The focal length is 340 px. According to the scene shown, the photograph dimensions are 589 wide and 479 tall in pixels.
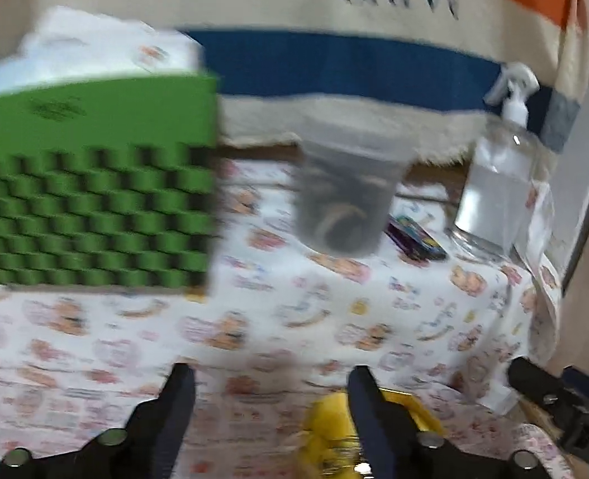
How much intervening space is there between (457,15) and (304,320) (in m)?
0.308

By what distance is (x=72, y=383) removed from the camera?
0.250 meters

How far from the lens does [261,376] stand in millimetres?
289

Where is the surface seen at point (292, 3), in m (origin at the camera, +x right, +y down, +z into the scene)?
(0.003, -0.200, 0.240)

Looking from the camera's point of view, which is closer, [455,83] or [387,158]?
[387,158]

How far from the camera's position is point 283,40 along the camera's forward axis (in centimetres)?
25.7

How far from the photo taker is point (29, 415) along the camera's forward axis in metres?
0.213

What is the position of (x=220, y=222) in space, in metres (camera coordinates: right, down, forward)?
(-0.065, -0.016, 0.300)

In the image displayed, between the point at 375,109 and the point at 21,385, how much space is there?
437mm

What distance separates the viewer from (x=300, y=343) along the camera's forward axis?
0.925 ft

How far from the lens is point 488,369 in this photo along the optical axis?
1.219 feet

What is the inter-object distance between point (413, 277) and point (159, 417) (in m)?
0.240

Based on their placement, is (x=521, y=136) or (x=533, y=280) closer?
(x=521, y=136)

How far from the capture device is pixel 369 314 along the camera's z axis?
28.0 cm

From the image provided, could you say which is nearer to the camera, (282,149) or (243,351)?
(243,351)

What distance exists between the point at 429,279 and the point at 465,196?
11.4cm

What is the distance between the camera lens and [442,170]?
38.9 centimetres

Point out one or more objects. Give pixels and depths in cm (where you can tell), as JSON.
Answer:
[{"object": "green checkered box", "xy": [91, 188], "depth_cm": 16.6}, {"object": "clear pump bottle", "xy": [499, 188]}, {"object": "grey plastic tub", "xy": [348, 194], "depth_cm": 25.5}]
